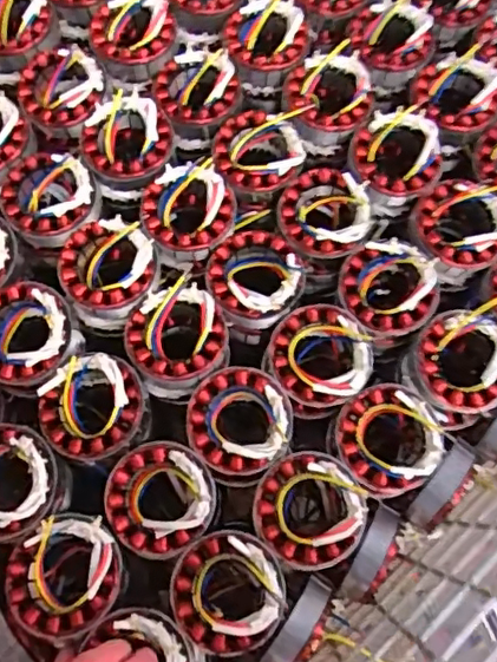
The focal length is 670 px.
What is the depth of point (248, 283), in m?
0.58
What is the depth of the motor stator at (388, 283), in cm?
60.6
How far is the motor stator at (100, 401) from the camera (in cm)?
56.1
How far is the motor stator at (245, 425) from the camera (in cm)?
56.4
